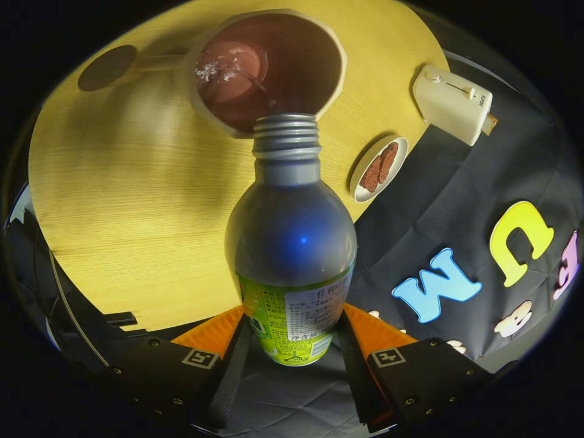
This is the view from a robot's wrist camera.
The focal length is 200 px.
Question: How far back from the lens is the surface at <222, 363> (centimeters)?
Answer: Seen from the camera, the surface at <222, 363> lies at a depth of 6 centimeters.

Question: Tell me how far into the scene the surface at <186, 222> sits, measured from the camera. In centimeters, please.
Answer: The surface at <186, 222> is at a depth of 25 centimeters.

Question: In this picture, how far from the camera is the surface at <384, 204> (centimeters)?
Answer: The camera sees the surface at <384, 204> at a depth of 75 centimeters.

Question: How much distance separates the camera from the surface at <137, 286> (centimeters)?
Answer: Relative to the camera, the surface at <137, 286> sits at a depth of 26 centimeters.

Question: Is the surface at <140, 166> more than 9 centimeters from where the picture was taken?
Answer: yes

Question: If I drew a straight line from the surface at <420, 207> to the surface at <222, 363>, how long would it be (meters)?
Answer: Straight-line distance, the surface at <420, 207> to the surface at <222, 363>: 0.81 meters.

